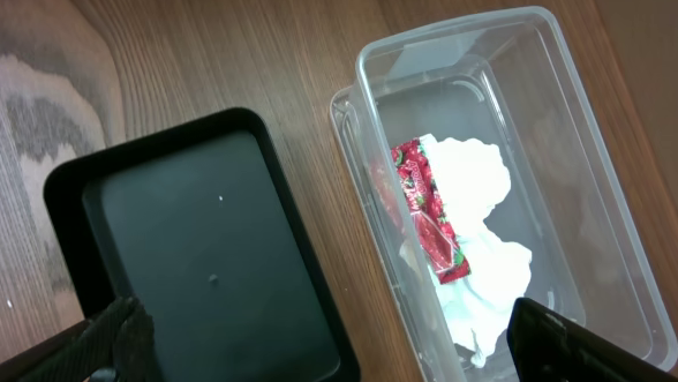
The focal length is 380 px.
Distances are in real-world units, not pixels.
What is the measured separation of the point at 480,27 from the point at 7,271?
45.9cm

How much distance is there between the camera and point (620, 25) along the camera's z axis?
465mm

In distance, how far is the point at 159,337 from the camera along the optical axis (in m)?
0.33

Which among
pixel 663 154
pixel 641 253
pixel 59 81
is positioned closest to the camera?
pixel 641 253

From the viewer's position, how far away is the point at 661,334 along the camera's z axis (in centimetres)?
30.8

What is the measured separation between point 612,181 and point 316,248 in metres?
0.27

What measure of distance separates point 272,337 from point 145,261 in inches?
5.34

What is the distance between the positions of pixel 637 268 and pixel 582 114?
0.14 meters

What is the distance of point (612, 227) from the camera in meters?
0.33

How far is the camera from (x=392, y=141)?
0.39 m

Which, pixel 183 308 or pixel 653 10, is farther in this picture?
pixel 653 10

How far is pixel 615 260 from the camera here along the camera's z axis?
1.104ft

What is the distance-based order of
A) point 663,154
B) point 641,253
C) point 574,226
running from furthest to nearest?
point 663,154
point 574,226
point 641,253

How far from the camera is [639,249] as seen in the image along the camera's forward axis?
314mm

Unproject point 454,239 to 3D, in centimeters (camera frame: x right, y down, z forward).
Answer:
(10.6, 4.4, 34.7)

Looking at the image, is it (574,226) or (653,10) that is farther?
(653,10)

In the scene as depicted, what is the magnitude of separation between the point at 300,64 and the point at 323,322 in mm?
259

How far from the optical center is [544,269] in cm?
40.4

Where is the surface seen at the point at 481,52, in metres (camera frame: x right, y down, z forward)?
(0.143, -0.139, 0.376)

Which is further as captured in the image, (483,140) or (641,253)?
(483,140)

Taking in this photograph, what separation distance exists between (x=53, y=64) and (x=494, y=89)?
1.465 ft

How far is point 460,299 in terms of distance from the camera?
14.22 inches

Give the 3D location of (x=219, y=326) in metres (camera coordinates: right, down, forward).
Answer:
(-0.110, 0.124, 0.341)
